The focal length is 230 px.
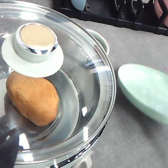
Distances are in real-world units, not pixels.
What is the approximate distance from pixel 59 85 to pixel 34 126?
88 mm

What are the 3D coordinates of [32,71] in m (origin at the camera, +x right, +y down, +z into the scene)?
(-0.058, -0.014, 0.268)

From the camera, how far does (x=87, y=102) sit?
39.0 cm

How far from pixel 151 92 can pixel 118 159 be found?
0.478 ft

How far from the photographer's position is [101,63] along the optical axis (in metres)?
0.36

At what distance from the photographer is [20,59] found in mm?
268

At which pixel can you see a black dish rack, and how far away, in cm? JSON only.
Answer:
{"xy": [110, 6], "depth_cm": 68.0}

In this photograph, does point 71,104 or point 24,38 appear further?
point 71,104

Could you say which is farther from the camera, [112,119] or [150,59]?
[150,59]

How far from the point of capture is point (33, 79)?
1.105 ft

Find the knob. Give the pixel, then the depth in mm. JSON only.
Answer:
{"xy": [36, 39], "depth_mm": 261}

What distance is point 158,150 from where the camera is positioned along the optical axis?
0.46m

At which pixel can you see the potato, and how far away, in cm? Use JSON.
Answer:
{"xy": [32, 98], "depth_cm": 32.9}

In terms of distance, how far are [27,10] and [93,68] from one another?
137mm

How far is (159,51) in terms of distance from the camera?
64.9 centimetres

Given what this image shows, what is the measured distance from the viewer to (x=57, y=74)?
16.94 inches

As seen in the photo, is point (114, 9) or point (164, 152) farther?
point (114, 9)

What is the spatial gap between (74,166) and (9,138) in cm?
19.7

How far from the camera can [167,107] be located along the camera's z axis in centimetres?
43.1

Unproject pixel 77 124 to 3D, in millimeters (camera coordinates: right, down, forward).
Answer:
(-10, 67, 388)
